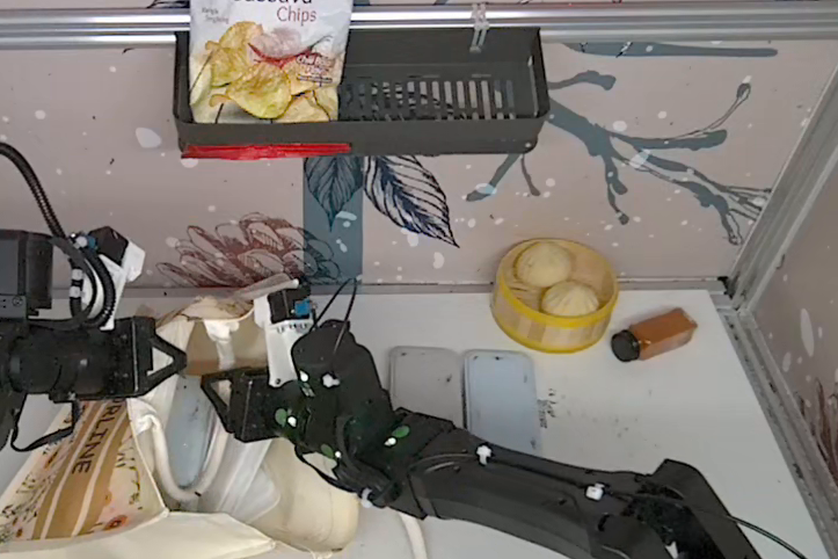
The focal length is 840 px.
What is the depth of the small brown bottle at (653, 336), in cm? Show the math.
True span: about 12.7 cm
Opposite edges: (610, 350), (696, 323)
Apparent span = sqrt((696 - 610)^2 + (350 - 323)^2) = 90 px
Distance = focal length * true span / apparent span = 840 * 12.7 / 90 = 118.5 cm
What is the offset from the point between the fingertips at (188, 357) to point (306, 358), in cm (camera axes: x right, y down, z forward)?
11.1, 0.1, -8.1
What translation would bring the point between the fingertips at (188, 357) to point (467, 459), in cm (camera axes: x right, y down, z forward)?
23.6, 8.0, -14.0
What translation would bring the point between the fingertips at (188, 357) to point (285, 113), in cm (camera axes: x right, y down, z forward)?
9.1, -25.9, 9.3
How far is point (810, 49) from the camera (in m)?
0.987
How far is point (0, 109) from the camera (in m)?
1.053
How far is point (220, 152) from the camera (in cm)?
94.4
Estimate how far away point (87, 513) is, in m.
0.802
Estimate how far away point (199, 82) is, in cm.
90.6
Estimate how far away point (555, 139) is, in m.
1.098
